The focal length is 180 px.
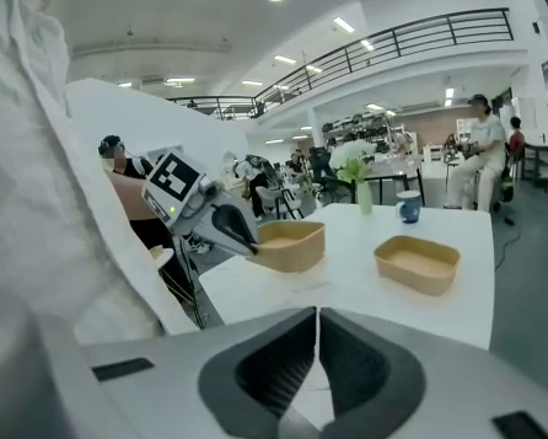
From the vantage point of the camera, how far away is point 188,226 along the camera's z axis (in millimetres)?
276

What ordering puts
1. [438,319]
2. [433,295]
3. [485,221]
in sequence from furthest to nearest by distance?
[485,221] → [433,295] → [438,319]

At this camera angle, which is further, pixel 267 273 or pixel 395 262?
pixel 267 273

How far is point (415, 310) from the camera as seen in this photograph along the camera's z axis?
226mm

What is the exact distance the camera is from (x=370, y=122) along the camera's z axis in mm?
3496

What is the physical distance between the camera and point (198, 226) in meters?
0.285

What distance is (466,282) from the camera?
212 millimetres

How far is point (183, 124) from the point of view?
3.530 metres

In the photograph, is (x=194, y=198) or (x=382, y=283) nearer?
(x=194, y=198)

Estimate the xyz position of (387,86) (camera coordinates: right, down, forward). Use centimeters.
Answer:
(229.9, -294.1, 295.3)

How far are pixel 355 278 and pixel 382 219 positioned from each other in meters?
0.321

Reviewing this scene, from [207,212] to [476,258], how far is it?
53.5 centimetres

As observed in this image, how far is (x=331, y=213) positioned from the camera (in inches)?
31.52

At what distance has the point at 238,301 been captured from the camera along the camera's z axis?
0.430m

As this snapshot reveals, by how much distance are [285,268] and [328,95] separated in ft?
15.754

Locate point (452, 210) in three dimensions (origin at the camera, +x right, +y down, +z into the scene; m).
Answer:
(0.595, -0.028, 0.438)

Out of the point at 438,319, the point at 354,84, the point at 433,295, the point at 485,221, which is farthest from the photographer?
the point at 354,84

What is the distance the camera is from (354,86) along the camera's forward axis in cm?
329.4

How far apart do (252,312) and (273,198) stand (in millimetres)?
1934

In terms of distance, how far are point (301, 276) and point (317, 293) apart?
0.082 m

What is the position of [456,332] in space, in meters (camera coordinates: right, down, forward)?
(0.246, 0.169, 0.155)

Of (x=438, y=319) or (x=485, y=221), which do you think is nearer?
(x=438, y=319)

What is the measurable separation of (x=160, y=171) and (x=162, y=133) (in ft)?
12.937
